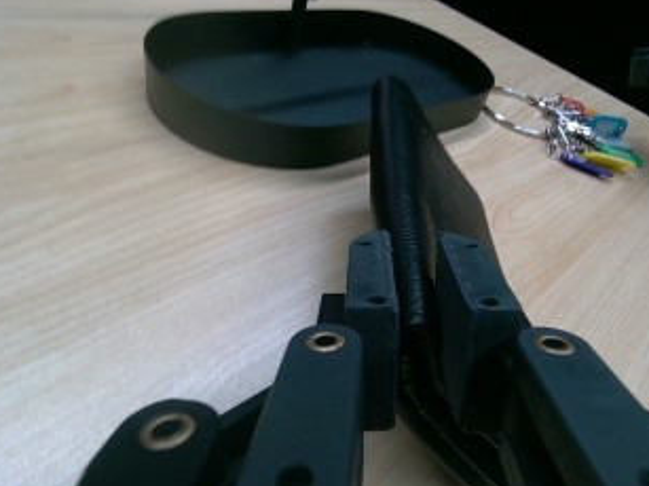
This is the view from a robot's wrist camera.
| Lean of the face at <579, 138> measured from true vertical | 86° |
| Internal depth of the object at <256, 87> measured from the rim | 1.1 inches |
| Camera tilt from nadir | 48° |
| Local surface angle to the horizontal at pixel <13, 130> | 0° |
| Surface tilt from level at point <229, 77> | 1° |
